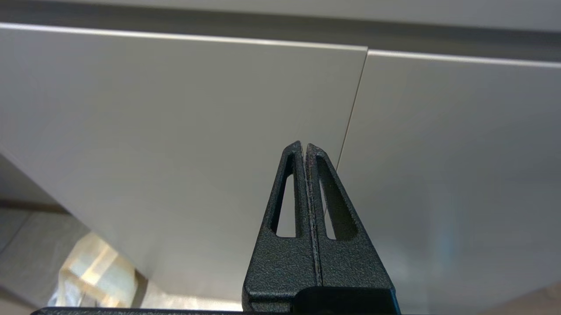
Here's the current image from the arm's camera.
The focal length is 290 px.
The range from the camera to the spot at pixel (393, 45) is 22.6 centimetres.
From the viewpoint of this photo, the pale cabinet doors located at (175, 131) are 32.6 centimetres away.
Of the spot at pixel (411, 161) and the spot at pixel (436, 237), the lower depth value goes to the spot at pixel (411, 161).
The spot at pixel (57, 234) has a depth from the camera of 112.2 centimetres.
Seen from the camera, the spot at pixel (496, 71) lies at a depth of 21.7 centimetres.
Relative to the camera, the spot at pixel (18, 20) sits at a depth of 26.4 centimetres.
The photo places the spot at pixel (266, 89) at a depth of 26.2 centimetres.
